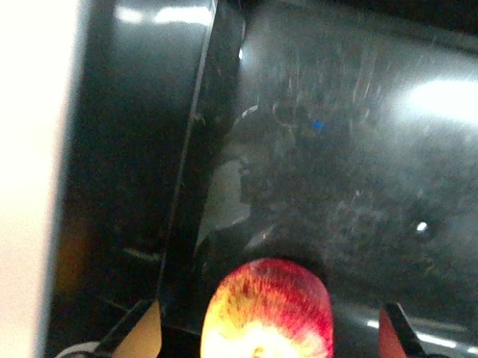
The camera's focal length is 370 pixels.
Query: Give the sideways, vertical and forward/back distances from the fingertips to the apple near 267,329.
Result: 0.2 cm left, then 0.6 cm down, then 1.0 cm forward
